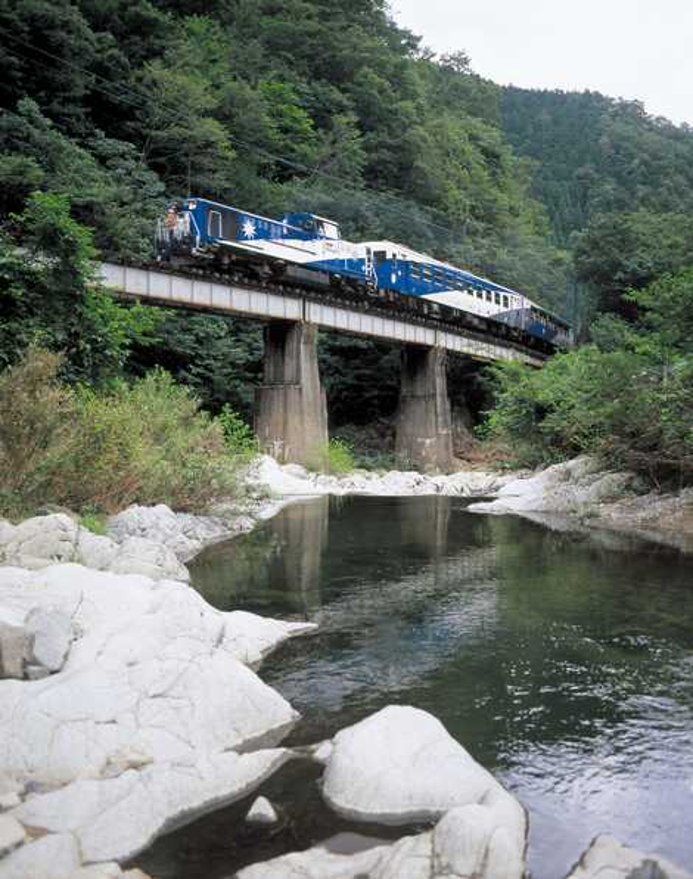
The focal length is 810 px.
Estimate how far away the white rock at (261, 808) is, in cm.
528.9
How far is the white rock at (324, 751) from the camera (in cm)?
617.6
